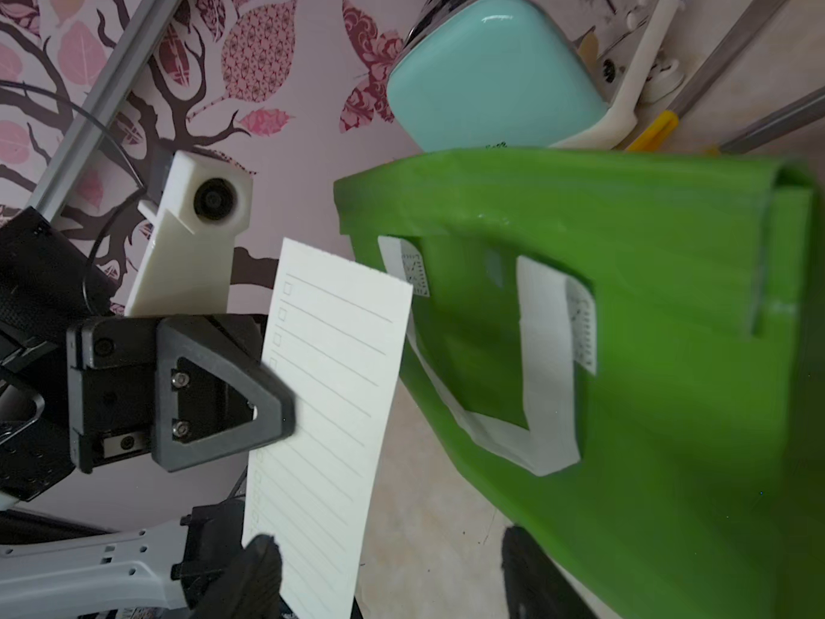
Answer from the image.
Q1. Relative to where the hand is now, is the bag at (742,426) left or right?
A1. Right

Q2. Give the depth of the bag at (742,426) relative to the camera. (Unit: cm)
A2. 9.8 centimetres

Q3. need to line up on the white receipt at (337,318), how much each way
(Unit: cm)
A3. Left: 2.0 centimetres, up: 2.5 centimetres

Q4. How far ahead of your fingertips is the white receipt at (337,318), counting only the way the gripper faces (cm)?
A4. 6.9 centimetres

